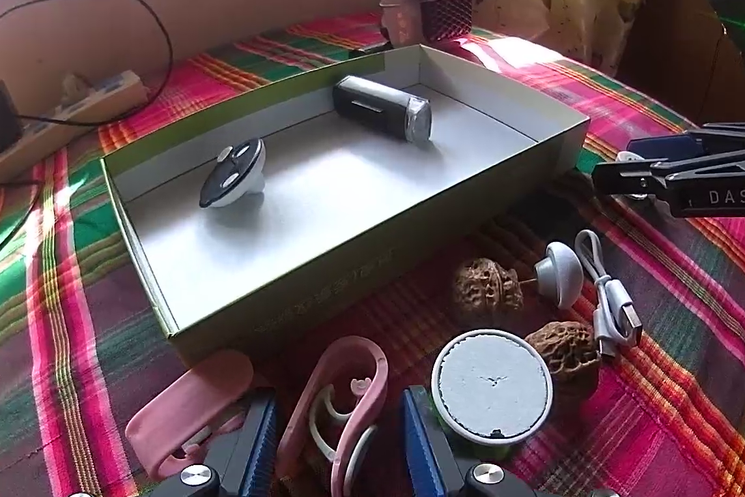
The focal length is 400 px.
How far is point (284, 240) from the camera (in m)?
0.179
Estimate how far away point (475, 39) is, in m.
0.396
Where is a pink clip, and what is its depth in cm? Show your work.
Pixel: (351, 357)
Edge pixels: (298, 401), (374, 432)
Apparent span = √((374 - 298)² + (432 - 401)²) = 82 px
True span ≈ 2.5 cm
Depth = focal length × true span / apparent span = 400 × 2.5 / 82 = 12.2 cm
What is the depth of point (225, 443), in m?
0.090
